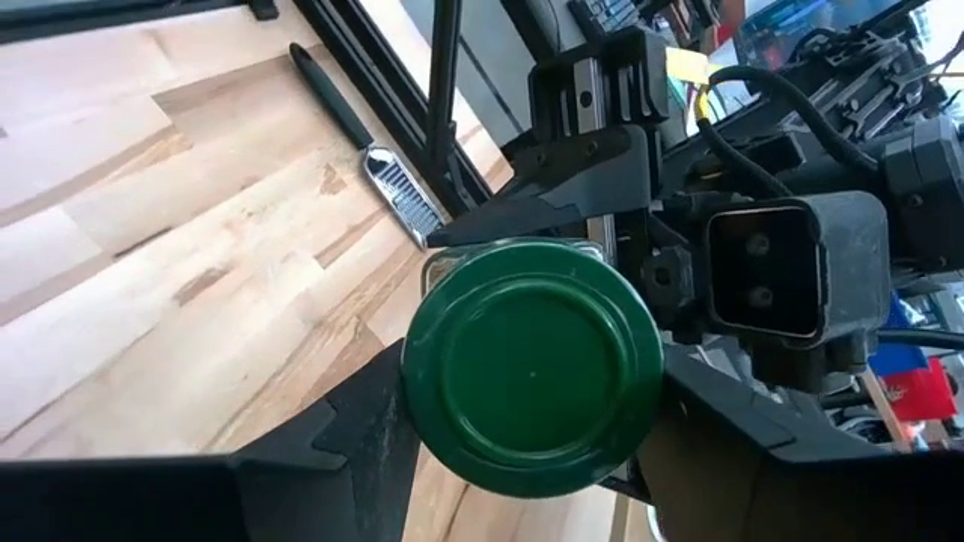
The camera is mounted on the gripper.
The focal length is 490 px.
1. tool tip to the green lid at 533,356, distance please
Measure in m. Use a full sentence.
From the end effector fingertips to the green lid at 533,356 it is 0.025 metres.
